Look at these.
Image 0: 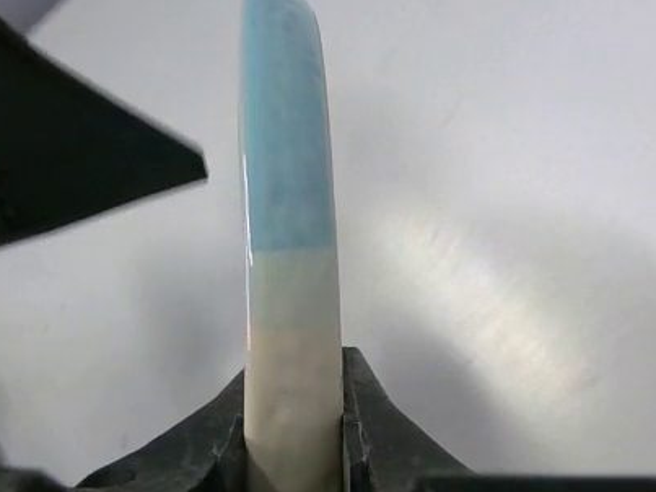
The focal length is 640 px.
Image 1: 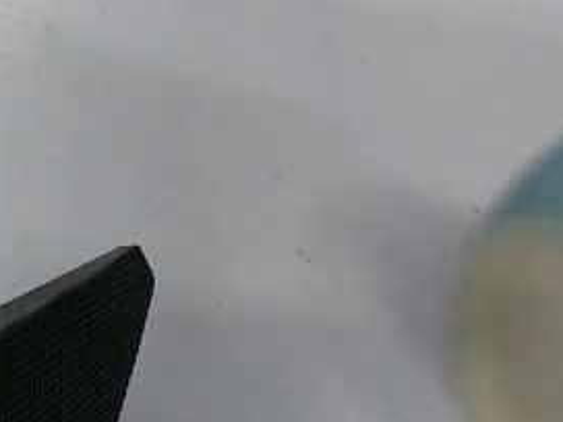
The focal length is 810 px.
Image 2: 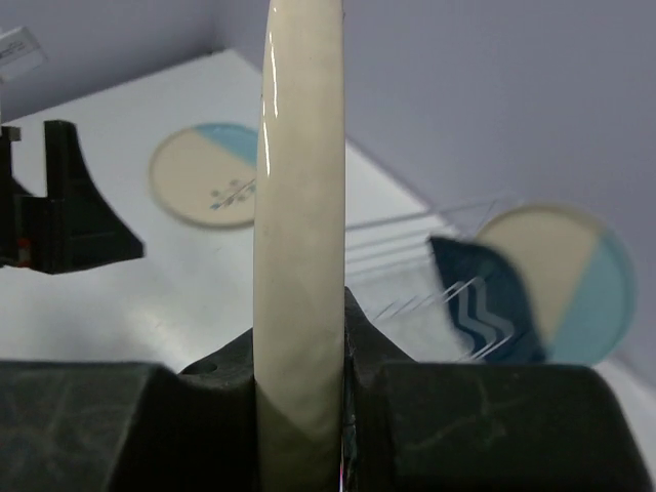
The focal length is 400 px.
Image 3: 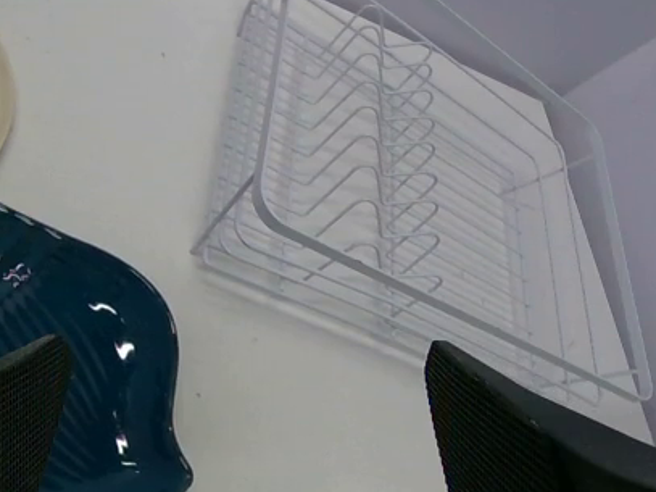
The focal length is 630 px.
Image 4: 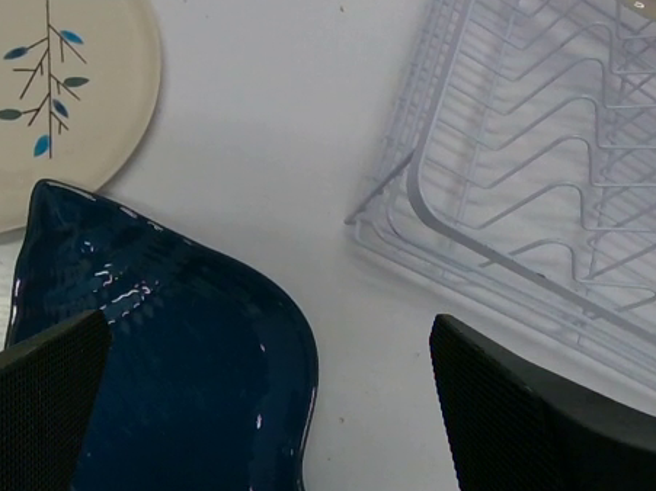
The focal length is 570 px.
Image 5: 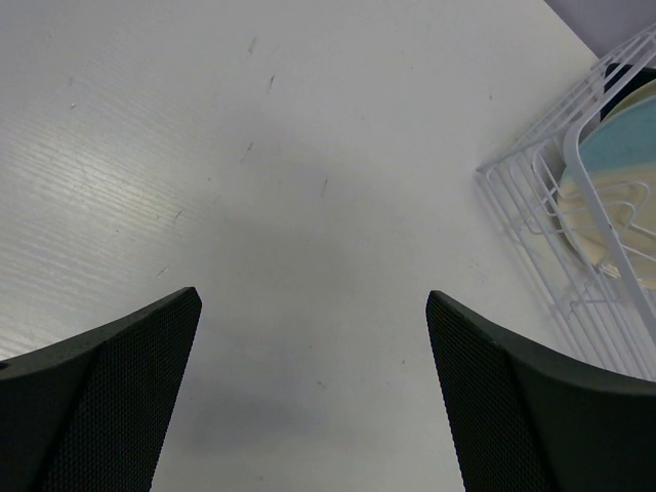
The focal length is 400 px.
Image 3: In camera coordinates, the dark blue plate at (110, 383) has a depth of 33.8cm.
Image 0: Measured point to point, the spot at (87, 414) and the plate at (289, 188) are 36.4cm apart.
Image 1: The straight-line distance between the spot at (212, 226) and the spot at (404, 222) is 7.5cm.
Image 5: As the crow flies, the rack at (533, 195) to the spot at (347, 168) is 21.5cm.
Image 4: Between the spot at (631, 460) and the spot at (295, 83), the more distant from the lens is the spot at (295, 83).
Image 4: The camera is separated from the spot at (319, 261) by 34.1cm.
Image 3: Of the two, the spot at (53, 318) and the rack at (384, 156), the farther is the rack at (384, 156).
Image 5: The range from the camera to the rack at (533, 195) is 40.8cm.
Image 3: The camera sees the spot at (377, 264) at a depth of 55.7cm.
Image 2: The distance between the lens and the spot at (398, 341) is 52.9cm.
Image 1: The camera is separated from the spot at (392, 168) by 30.4cm.
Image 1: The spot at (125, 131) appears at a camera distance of 26.7cm.
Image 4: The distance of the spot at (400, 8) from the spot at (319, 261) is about 19.8cm.
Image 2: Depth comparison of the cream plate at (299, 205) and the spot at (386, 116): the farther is the spot at (386, 116).
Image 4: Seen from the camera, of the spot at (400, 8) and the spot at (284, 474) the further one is the spot at (400, 8).
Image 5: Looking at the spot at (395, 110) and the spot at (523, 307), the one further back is the spot at (523, 307).
